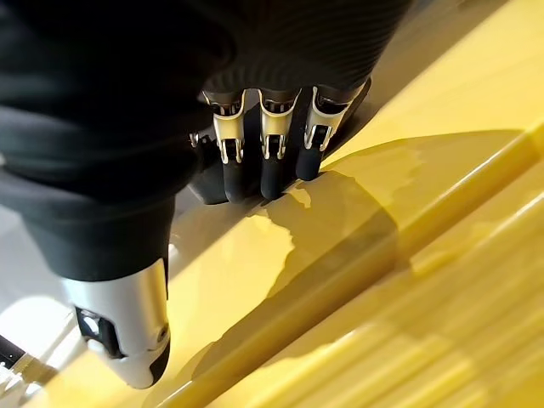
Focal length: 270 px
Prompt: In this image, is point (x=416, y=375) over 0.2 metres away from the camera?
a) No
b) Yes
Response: a)

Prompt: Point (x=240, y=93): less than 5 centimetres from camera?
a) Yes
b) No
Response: b)

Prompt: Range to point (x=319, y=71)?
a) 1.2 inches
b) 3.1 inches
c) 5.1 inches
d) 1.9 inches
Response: b)

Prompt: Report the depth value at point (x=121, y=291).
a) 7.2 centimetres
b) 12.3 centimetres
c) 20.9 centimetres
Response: a)

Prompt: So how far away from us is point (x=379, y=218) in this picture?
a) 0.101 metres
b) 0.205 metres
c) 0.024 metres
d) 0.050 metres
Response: a)

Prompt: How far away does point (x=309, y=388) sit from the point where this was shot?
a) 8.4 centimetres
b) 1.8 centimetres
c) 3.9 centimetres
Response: a)

